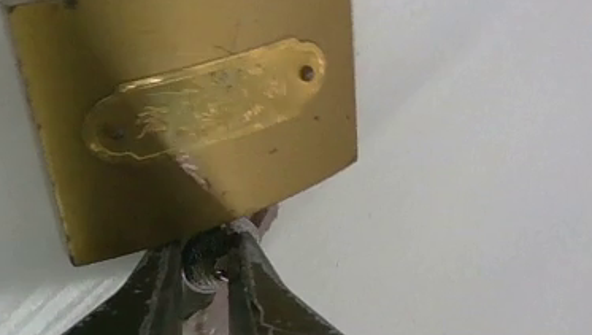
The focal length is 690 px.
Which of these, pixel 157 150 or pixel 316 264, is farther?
pixel 316 264

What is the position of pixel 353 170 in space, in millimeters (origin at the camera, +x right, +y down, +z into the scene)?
(13, 1, 171)

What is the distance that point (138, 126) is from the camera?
0.406 ft

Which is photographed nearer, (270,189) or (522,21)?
(270,189)

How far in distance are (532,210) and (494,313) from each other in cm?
3.5

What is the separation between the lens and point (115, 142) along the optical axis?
123 millimetres

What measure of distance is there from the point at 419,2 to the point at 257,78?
0.053 m

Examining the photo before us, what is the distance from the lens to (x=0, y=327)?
136mm

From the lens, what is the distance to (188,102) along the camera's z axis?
126 mm

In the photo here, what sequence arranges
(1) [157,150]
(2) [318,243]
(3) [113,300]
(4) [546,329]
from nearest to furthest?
(3) [113,300] → (1) [157,150] → (2) [318,243] → (4) [546,329]

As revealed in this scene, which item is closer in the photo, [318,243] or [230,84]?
[230,84]

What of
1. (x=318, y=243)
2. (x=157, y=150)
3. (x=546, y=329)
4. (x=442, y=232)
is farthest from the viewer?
(x=546, y=329)

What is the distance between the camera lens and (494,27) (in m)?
0.179

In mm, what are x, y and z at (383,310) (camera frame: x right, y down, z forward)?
(23, 39, 194)

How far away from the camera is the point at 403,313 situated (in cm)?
19.8

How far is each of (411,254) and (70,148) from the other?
10.4cm

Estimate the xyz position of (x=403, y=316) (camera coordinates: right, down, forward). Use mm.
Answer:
(30, 42, 199)

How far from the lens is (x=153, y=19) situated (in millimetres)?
118

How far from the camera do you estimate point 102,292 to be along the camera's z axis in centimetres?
14.6

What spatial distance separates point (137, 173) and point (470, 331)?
131 mm

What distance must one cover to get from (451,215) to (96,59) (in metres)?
0.114

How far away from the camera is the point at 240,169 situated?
136 millimetres
